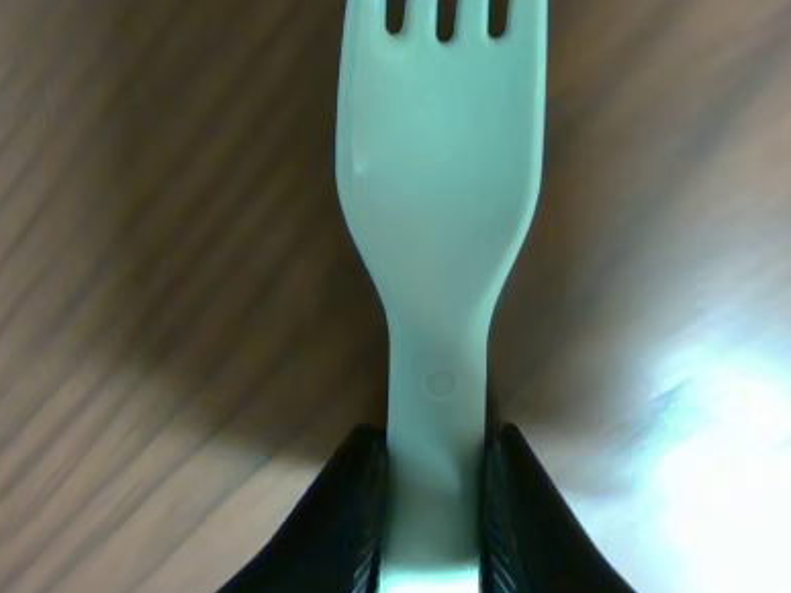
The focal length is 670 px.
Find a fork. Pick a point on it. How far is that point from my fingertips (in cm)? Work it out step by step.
Where the fingertips would meet: pixel (427, 476), depth ≈ 9.5 cm
Fork: pixel (442, 99), depth ≈ 8.0 cm
Ahead = object depth - fingertip depth = 8.0 - 9.5 = -1.5 cm
Right of the fingertips ≈ 0.2 cm
Down from the fingertips ≈ -5.1 cm
Total distance = √(ahead² + right² + down²) = √((-1.5)² + 0.2² + (-5.1)²) = 5.3 cm
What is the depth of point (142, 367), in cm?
10.0
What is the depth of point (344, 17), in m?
0.08
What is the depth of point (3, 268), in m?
0.10
